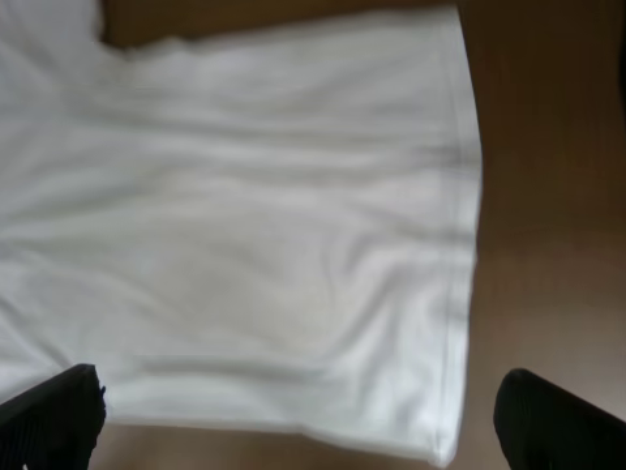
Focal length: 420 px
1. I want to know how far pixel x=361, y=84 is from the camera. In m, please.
~0.431m
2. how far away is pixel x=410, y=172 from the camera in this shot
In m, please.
~0.424m
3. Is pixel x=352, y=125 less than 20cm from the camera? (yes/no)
no
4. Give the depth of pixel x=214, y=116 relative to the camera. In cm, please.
~46.2cm
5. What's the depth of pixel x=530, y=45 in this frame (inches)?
~15.8in
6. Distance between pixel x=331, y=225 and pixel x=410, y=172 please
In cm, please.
~9.4cm
